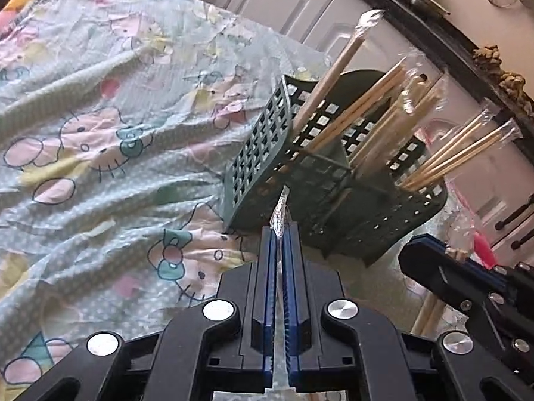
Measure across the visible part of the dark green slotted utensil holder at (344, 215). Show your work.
Real size ≈ 17.1 cm
Edge pixels: (318, 248), (368, 70)
Apparent size = √((368 - 318)² + (248 - 70)²) = 185 px
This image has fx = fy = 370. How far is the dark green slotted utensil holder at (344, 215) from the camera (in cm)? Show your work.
Depth = focal length × real size / apparent size = 370 × 17.1 / 185 = 34.2 cm
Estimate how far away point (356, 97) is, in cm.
32.0
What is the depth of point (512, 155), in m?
0.703
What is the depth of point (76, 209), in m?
0.243
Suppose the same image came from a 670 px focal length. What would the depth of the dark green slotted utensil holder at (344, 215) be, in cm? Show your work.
Depth = focal length × real size / apparent size = 670 × 17.1 / 185 = 61.9 cm
